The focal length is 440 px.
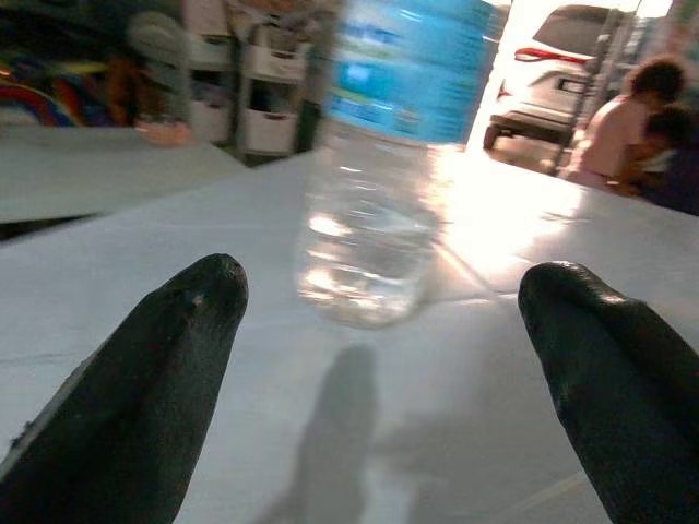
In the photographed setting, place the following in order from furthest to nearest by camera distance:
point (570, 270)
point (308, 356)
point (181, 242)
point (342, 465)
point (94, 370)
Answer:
point (181, 242) > point (308, 356) > point (342, 465) > point (570, 270) > point (94, 370)

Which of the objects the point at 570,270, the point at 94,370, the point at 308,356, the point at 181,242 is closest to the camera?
the point at 94,370

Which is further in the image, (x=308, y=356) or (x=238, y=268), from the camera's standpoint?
(x=308, y=356)

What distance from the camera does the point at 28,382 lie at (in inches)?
5.68

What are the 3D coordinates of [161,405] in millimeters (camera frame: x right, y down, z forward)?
(-27, 21, 62)

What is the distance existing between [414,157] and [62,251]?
0.17 m

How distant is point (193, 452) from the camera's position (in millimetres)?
75

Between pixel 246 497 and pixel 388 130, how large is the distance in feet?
0.42

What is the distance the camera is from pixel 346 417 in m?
0.16

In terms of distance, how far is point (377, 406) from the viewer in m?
0.17

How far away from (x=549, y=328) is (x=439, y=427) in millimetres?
88

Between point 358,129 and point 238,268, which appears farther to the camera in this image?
point 358,129

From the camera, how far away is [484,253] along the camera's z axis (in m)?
0.34

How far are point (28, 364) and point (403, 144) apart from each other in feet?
0.50

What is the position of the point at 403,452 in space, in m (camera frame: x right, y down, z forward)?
(0.019, 0.067, 0.151)

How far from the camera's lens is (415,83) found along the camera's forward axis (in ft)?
0.49

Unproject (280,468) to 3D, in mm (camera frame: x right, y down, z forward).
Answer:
(-21, 65, 135)

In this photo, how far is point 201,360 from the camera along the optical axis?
0.07 metres

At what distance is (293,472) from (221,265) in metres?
0.08

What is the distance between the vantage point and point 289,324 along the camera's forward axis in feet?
0.66

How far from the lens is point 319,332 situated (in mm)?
202

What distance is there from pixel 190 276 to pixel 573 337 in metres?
0.07
